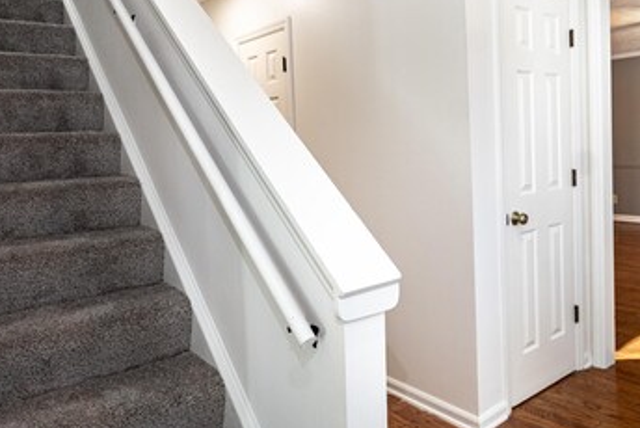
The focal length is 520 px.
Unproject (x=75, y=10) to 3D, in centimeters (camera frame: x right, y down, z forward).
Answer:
(-125, -106, 270)

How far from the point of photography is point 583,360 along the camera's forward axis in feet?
9.28

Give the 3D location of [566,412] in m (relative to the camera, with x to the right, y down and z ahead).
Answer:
(1.15, 0.91, 2.44)

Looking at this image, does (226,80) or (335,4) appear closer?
(226,80)

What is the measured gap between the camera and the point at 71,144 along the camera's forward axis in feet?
7.16

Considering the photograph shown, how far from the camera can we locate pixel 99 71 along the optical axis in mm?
2447

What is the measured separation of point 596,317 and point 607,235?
17.7 inches

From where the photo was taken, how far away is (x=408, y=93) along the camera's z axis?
240 centimetres

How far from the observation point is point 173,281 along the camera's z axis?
1903mm

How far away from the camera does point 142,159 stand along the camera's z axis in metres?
2.14

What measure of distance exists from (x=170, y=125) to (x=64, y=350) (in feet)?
2.51

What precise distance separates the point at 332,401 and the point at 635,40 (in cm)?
655

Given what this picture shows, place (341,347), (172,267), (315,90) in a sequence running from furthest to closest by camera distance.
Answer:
(315,90) → (172,267) → (341,347)

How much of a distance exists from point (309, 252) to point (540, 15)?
6.55 ft

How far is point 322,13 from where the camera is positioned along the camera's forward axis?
2815 mm

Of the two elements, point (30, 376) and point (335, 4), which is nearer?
point (30, 376)

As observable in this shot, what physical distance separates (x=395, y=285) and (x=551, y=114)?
1.83 metres

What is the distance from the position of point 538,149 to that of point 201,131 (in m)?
1.69

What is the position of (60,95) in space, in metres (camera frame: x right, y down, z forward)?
(-1.11, -0.52, 2.30)

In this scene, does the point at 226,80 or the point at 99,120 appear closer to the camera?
the point at 226,80

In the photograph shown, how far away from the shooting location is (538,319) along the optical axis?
2.57 m

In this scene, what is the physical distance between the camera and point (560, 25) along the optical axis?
2.53m

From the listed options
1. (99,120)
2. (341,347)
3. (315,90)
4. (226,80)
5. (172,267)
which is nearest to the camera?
(341,347)
